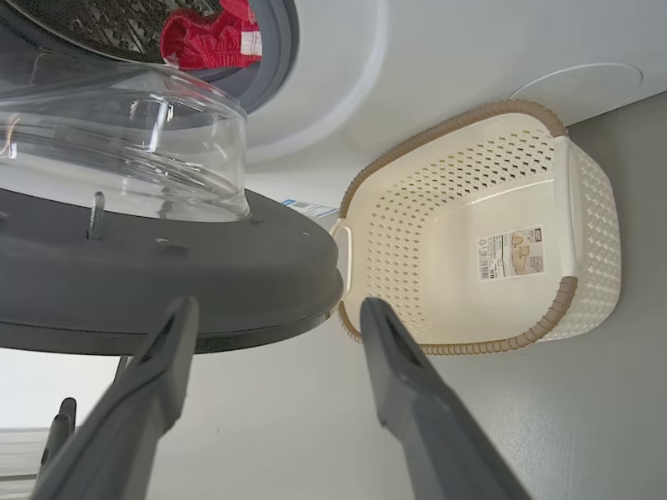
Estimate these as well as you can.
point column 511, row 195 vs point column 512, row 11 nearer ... Point column 512, row 11.
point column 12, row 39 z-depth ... 38.7 centimeters.
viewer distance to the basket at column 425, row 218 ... 62.0 centimeters.
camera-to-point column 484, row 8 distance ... 30.6 centimeters.
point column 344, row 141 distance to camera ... 49.5 centimeters.
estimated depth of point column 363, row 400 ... 67.4 centimeters.
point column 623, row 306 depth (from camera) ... 42.9 centimeters.
